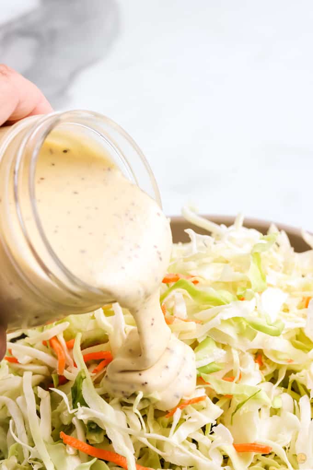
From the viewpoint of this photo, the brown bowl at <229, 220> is 64.4 centimeters away.
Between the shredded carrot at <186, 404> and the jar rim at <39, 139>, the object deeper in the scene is the shredded carrot.
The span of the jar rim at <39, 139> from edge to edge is 6.8 centimeters.
